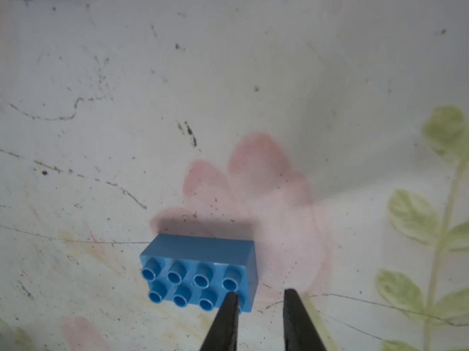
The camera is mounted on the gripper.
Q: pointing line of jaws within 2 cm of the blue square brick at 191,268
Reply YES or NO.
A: NO
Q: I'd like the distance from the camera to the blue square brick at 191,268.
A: Roughly 13.0 cm
